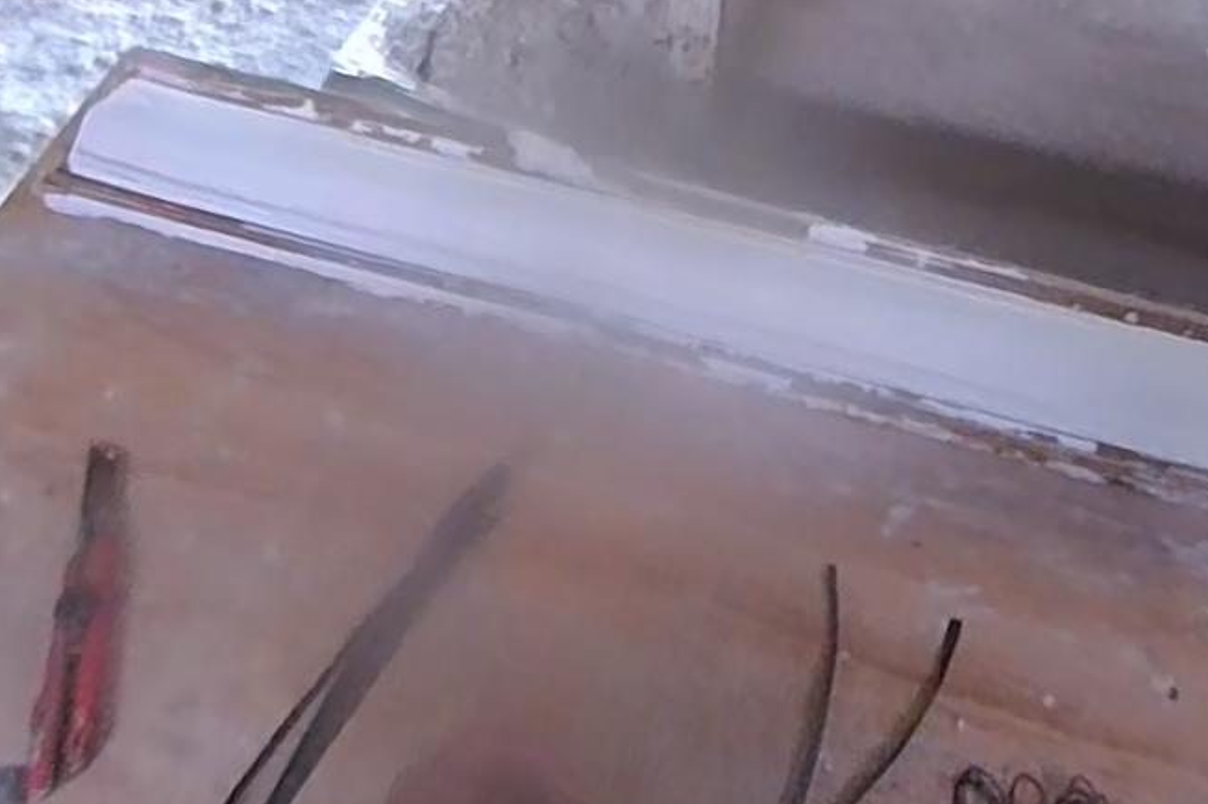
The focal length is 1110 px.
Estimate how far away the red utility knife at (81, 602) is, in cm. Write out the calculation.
Edge pixels: (114, 445), (38, 799)
Real size across the view ~ 19.9 cm
Size in the image = sqrt((114 - 38)**2 + (799 - 445)**2) = 362 px
Distance from the camera = focal length * real size / size in the image = 1110 * 19.9 / 362 = 61.0 cm
